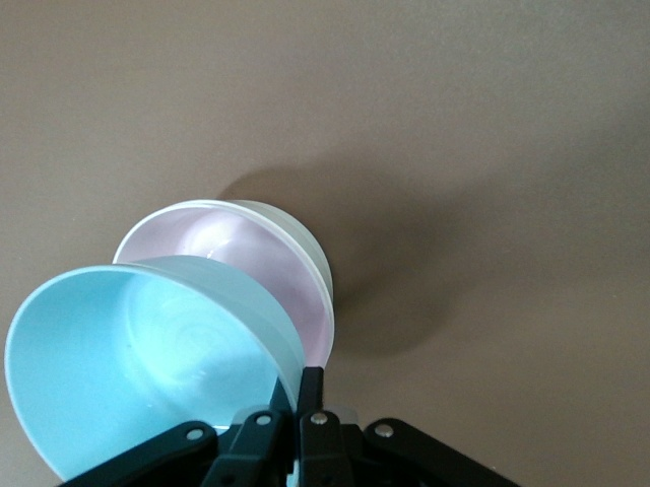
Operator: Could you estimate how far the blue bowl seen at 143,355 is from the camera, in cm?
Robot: 18.2 cm.
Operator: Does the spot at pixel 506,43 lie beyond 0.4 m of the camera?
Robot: Nope.
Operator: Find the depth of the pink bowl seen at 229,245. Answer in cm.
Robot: Somewhere near 21.9 cm.
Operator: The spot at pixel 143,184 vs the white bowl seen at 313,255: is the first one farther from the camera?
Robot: Yep.
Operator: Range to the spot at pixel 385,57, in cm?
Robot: Estimated at 18.4 cm.
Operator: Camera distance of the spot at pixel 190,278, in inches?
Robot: It's roughly 5.3 in from the lens.
